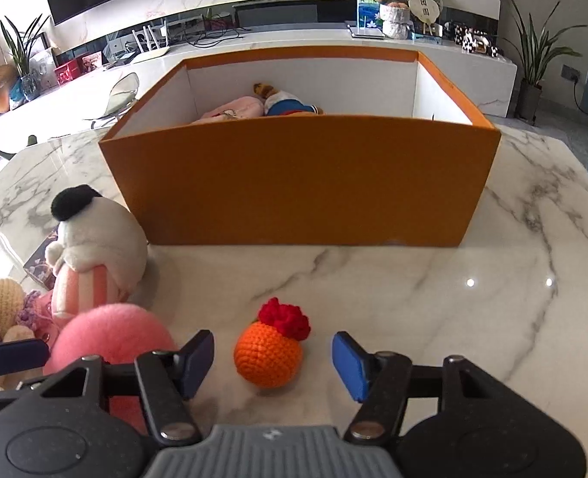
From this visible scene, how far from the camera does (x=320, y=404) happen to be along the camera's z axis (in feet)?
0.609

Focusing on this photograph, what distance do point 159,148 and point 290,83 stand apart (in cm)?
22.3

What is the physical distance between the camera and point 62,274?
0.177 metres

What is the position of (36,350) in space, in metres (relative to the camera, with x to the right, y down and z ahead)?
(-0.150, 0.063, 0.135)

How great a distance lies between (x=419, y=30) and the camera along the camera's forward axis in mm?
1192

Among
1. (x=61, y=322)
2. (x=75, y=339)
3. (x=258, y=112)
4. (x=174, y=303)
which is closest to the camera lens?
(x=75, y=339)

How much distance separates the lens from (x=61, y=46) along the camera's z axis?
4.391 feet

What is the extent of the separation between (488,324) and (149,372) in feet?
0.777

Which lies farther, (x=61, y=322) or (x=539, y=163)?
(x=539, y=163)

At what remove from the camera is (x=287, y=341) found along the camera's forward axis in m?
0.179

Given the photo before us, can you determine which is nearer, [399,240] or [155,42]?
[399,240]

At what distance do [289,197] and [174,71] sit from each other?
23.1cm

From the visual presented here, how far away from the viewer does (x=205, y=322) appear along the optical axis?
230 millimetres

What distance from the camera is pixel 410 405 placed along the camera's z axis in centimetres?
17.5

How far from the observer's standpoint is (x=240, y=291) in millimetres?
248

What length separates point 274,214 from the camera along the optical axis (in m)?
0.251

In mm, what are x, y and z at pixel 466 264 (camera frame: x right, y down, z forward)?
(151, 20, 252)

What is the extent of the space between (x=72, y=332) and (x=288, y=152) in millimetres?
173

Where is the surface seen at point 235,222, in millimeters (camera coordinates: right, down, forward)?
(-47, -14, 259)

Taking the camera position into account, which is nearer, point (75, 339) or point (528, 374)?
point (75, 339)

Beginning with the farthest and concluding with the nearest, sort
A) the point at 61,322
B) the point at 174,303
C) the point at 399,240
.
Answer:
the point at 399,240 > the point at 174,303 > the point at 61,322

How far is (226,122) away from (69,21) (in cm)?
203.7

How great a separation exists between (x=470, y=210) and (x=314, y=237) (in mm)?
133
